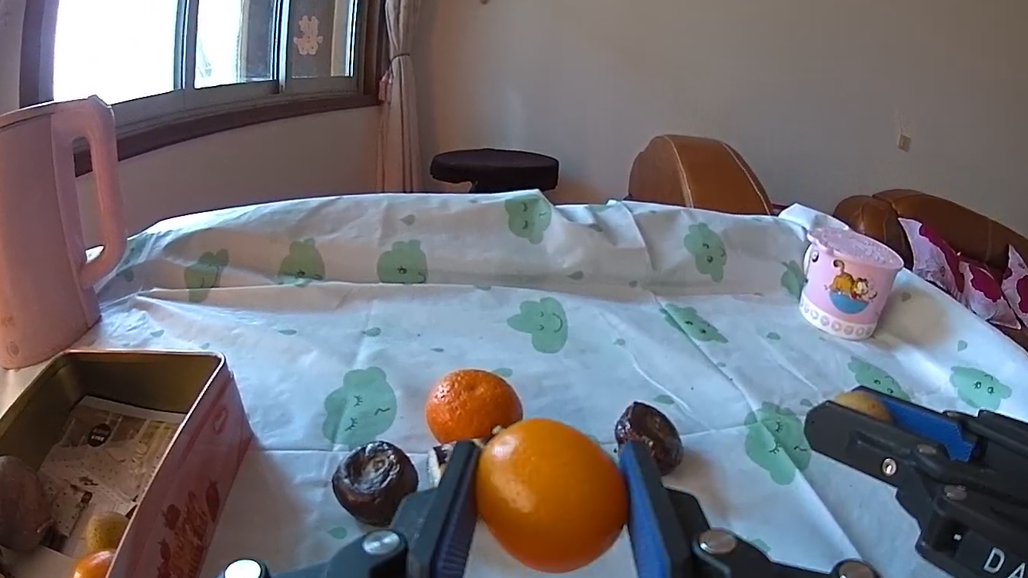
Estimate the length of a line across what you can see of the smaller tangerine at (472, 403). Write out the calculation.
Physical size ≈ 4.6 cm
Edge pixels: (425, 410), (518, 397)
Apparent size = √((518 − 425)² + (410 − 397)²) = 94 px
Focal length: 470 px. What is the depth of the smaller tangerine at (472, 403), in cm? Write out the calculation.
Distance from the camera = focal length × physical size / apparent size = 470 × 4.6 / 94 = 23.0 cm
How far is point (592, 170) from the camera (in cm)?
242.9
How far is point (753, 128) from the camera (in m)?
2.19
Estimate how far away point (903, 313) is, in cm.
38.8
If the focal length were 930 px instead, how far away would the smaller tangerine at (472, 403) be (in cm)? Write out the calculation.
Distance from the camera = focal length × physical size / apparent size = 930 × 4.6 / 94 = 45.5 cm
